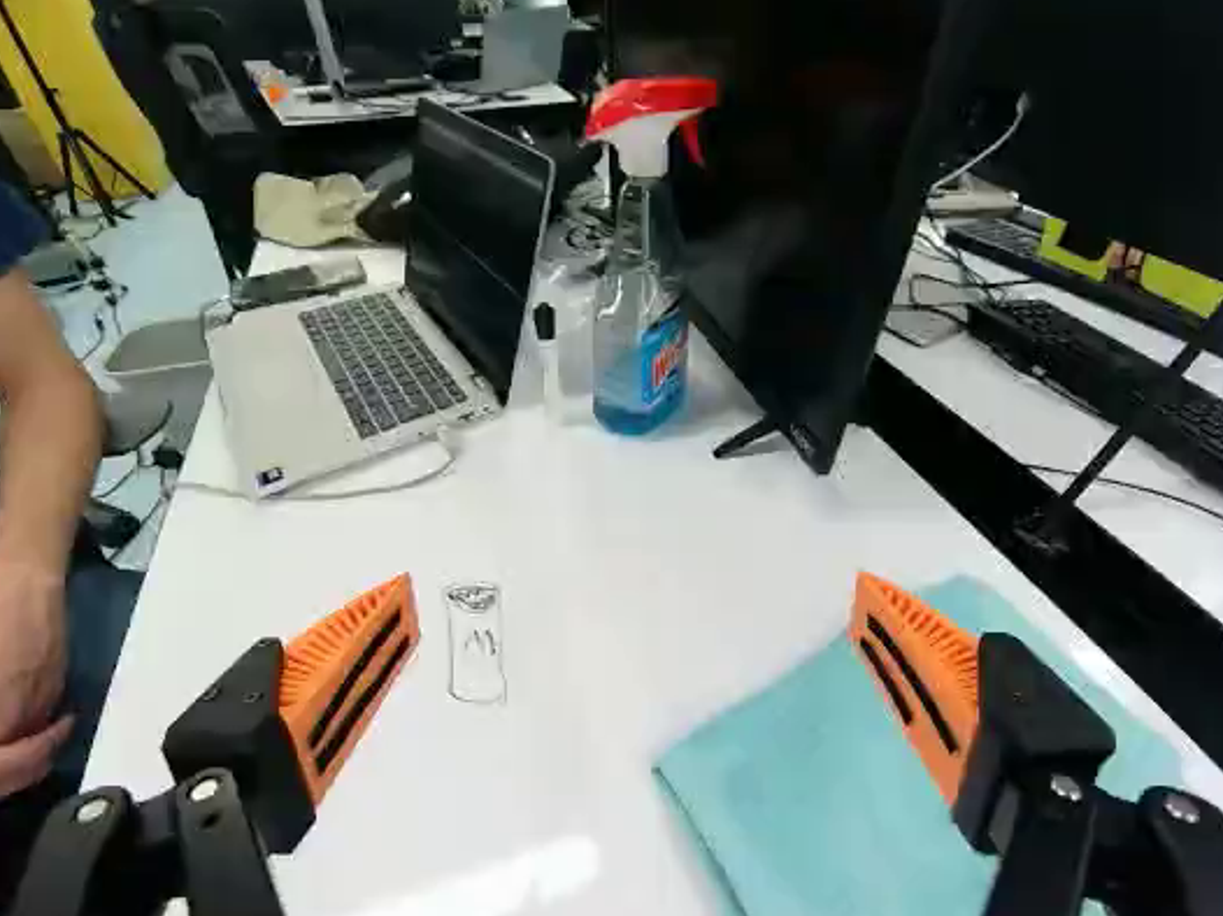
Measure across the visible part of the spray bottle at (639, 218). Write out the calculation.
True size: about 26.2 cm
Edges: (618, 430), (654, 81)
Size in the image = sqrt((654 - 618)^2 + (430 - 81)^2) = 351 px
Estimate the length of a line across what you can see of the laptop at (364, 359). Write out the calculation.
True size: about 36.3 cm
Edges: (245, 490), (547, 161)
Size in the image = sqrt((547 - 245)^2 + (490 - 161)^2) = 447 px
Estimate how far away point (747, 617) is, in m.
0.373
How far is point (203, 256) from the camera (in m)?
2.641
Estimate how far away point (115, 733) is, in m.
0.314
